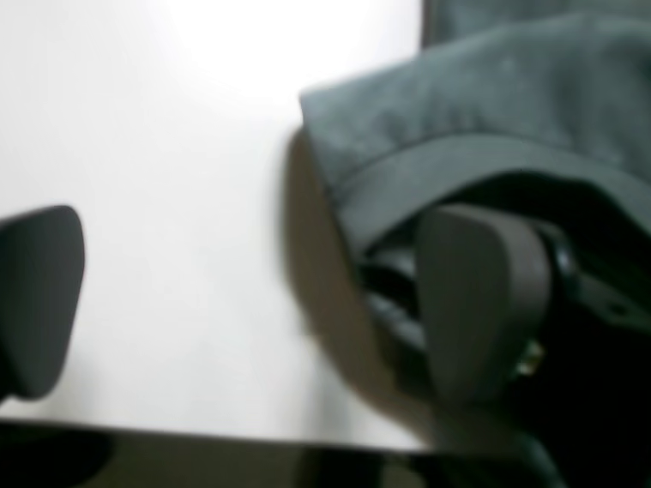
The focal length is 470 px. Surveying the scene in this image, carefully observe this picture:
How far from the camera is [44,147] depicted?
0.528 ft

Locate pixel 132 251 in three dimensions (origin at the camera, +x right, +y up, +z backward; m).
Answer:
(-0.072, -0.003, -0.166)

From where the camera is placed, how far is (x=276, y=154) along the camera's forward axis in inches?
7.07

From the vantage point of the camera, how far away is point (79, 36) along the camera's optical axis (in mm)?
166

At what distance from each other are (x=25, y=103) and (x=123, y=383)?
4.36 inches

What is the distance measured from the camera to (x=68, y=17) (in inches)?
6.52

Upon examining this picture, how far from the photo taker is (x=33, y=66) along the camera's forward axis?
16.2 cm

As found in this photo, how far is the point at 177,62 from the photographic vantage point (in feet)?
0.568

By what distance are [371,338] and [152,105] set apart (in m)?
0.122

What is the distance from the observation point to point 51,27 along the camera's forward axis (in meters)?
0.164

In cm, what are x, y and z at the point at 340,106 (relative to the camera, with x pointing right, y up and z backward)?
(0.4, 4.1, -14.5)

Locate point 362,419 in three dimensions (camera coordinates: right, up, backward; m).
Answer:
(0.014, -0.069, -0.183)

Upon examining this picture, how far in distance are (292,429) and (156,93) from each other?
138 mm

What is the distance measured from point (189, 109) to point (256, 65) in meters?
0.031

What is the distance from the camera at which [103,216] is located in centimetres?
16.4

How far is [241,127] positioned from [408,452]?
0.142 meters

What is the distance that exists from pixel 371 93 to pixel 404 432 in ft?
0.416

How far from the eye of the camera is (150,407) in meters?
0.164
